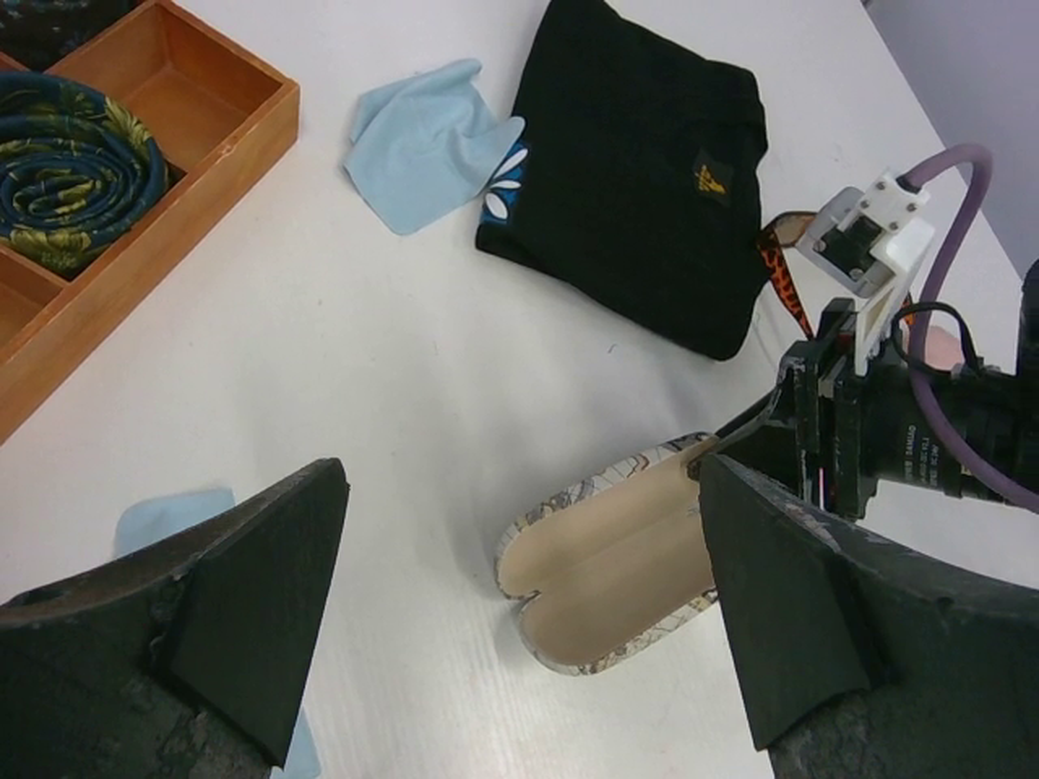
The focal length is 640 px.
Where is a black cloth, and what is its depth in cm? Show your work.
Position in the image: (629, 202)
Edge pixels: (513, 111), (758, 228)
Size in the image = √((758 - 513)² + (228 - 111)²) = 272 px
Actual size ≈ 21.3 cm
Distance from the camera = focal length × actual size / size in the image = 640 × 21.3 / 272 = 50.1 cm
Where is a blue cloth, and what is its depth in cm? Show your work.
Position in the image: (427, 137)
Edge pixels: (398, 82), (467, 200)
Size in the image = √((467 - 398)² + (200 - 82)²) = 137 px
Actual size ≈ 9.6 cm
Distance from the camera = focal length × actual size / size in the image = 640 × 9.6 / 137 = 44.8 cm
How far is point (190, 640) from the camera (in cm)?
7.9
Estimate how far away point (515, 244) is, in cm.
40.7
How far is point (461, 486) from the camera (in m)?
0.360
